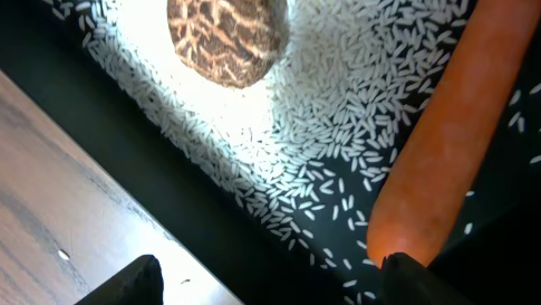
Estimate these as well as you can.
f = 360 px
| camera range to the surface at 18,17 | 14.5 cm |
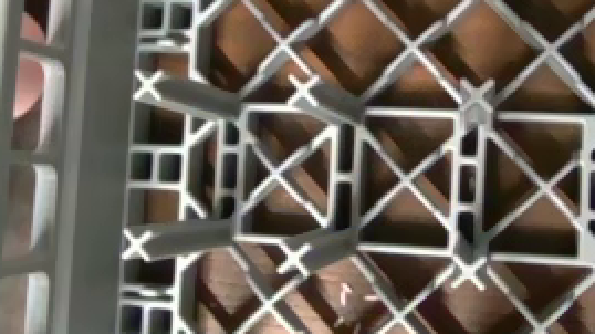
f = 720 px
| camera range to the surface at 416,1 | 30.0 cm |
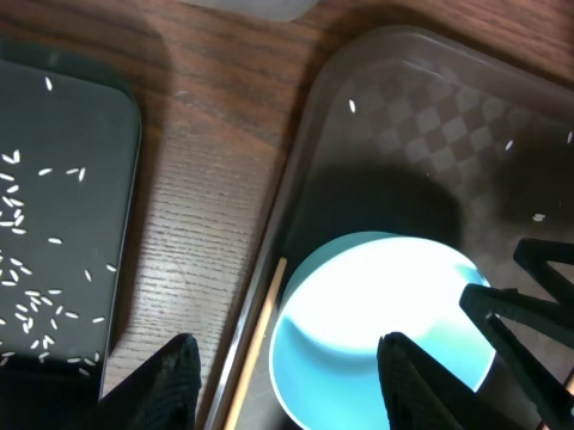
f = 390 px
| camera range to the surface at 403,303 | 23.3 cm |
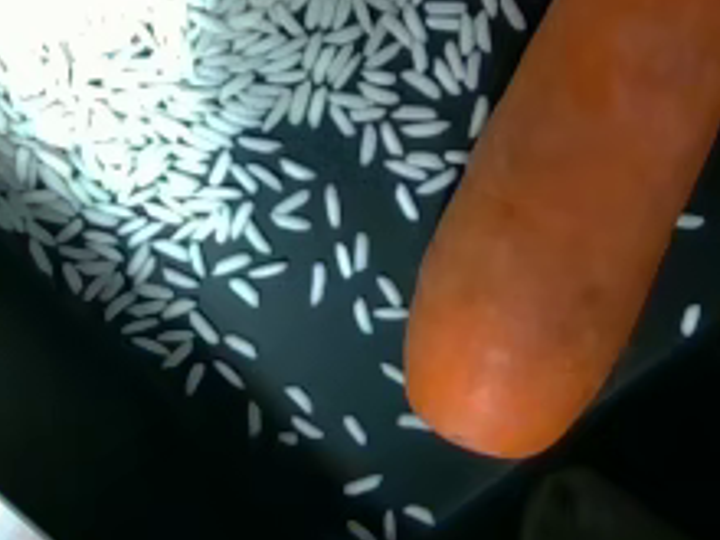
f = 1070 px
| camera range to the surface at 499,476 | 19.4 cm |
